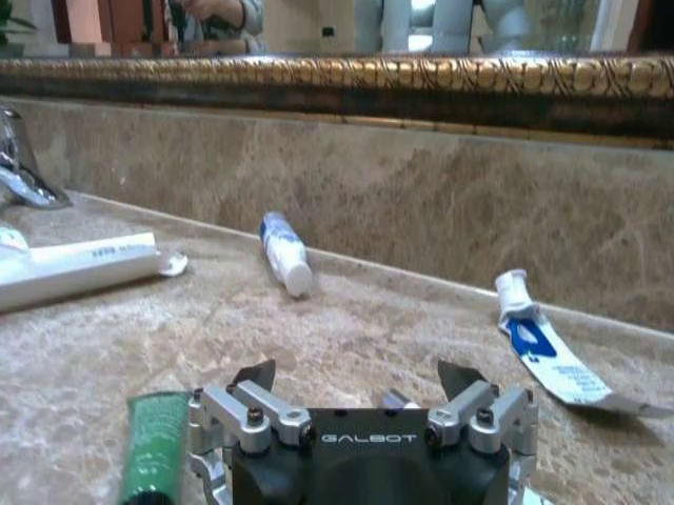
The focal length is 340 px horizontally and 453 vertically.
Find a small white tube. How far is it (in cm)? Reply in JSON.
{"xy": [284, 247], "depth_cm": 35.6}
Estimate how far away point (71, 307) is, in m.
0.312
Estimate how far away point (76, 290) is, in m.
0.324
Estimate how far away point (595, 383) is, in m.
0.252
